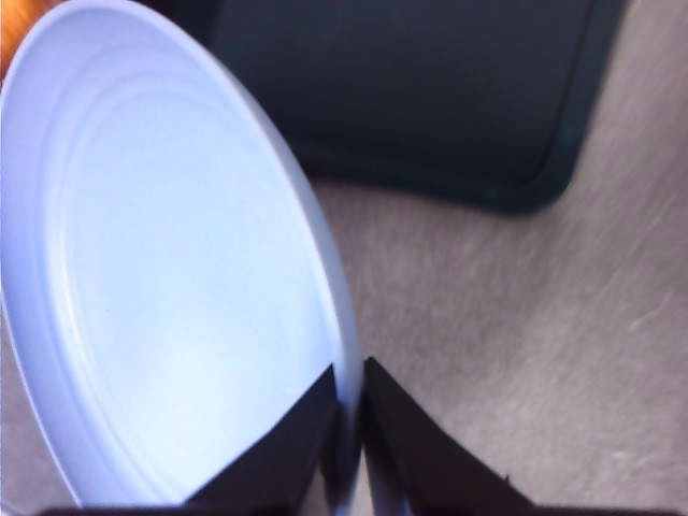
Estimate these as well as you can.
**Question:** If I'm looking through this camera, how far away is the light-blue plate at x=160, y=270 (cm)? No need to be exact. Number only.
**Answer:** 17

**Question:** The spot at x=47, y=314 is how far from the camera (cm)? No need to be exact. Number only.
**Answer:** 22

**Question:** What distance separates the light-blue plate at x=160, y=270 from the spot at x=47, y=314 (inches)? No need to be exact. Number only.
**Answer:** 3

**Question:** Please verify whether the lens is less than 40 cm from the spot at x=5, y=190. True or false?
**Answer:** True.

